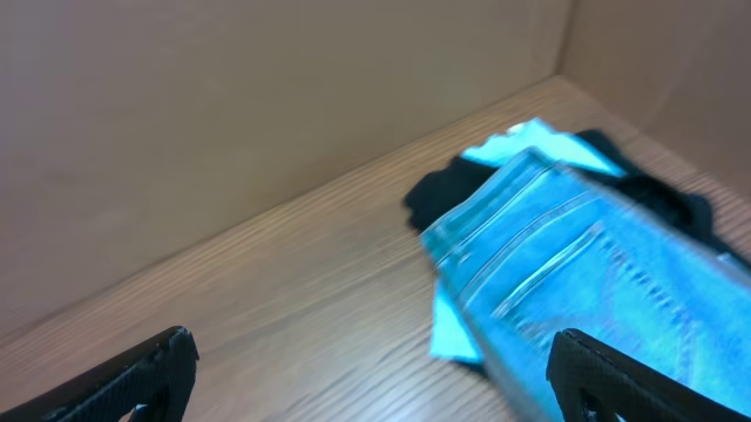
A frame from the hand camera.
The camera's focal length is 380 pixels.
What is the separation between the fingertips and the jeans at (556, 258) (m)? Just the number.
0.333
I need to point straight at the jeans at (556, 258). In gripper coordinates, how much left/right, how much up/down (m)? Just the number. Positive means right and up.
(0.180, -0.128)
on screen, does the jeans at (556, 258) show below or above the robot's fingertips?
above
